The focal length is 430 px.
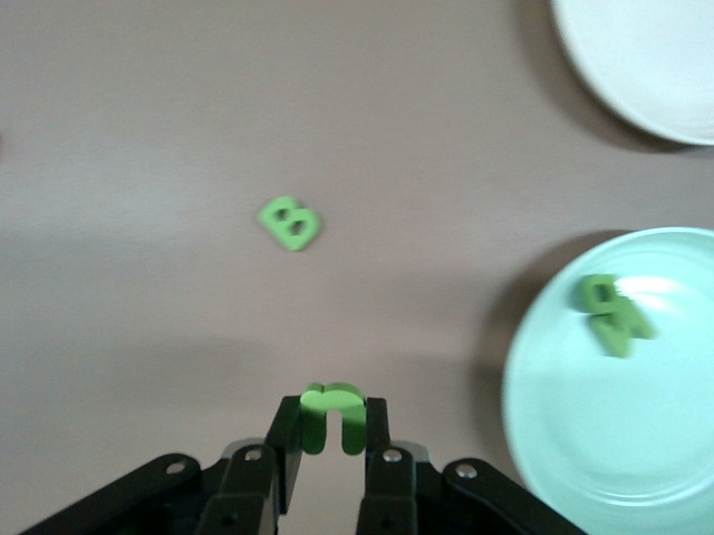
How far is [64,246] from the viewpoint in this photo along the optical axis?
251mm

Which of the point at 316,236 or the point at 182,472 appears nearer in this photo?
the point at 182,472

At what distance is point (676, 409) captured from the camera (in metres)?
0.268

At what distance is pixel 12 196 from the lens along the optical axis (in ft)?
0.814

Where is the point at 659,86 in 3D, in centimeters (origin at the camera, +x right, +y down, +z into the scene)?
(17.7, -11.0, 25.3)

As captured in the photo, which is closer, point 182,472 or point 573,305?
point 182,472

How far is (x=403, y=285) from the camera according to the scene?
26.2 cm

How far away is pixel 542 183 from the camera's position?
0.262 metres

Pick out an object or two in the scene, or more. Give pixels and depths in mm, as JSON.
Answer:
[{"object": "green letter", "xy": [335, 398], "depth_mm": 147}]

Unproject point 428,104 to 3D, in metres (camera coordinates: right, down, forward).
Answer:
(0.041, -0.100, 0.256)

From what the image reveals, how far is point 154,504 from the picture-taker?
9.8 cm

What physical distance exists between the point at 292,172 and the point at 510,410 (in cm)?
19.0

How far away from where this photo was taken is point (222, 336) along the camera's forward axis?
25.9cm

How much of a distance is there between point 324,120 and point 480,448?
22.3 cm

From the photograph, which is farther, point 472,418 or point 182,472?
point 472,418

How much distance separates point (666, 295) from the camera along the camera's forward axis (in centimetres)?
26.3

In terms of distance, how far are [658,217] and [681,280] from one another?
40 mm

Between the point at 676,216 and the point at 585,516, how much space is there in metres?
0.191
